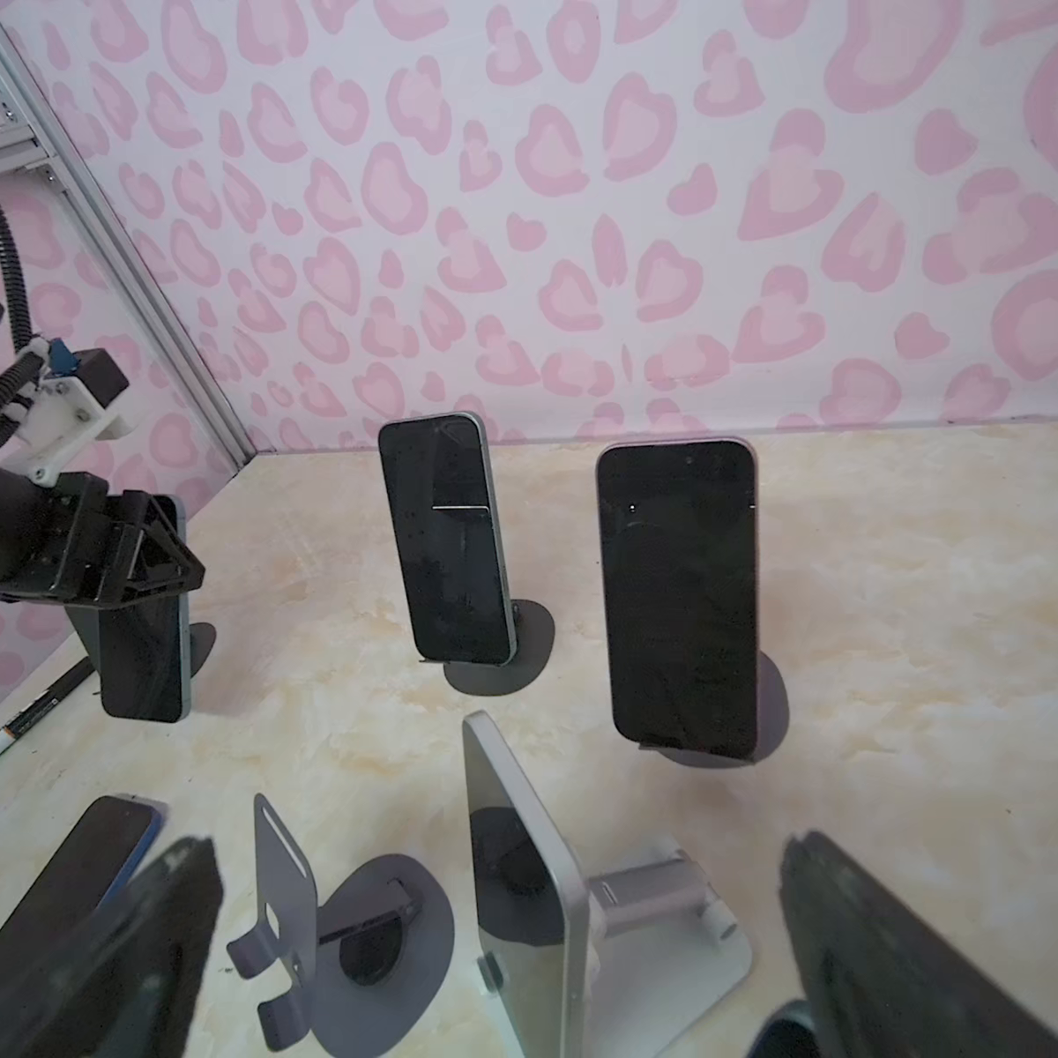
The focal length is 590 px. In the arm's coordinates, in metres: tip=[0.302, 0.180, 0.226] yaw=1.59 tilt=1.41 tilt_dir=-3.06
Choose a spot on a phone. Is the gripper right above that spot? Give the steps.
Phone: at (144, 668)
Spot straight below the gripper: below the image
Gap right in the image ≈ -0.278 m
Gap up in the image ≈ 0.214 m
Image right, in the arm's axes = (cos(yaw), sin(yaw)) = (cos(1.59), sin(1.59)) = (-0.019, 1.000)
Image up, in the arm's axes = (-sin(yaw), cos(yaw)) = (-1.000, -0.019)
Move = gap right * image right + gap up * image up = -0.278 * (-0.019, 1.000) + 0.214 * (-1.000, -0.019) = (-0.209, -0.282) m
Target = tip + move = (0.302, 0.180) + (-0.209, -0.282) = (0.093, -0.102) m
Distance to move = sqrt((-0.209)^2 + (-0.282)^2) = 0.351 m
Lined up (within 0.02 m)? 0.351 >= 0.02, so no
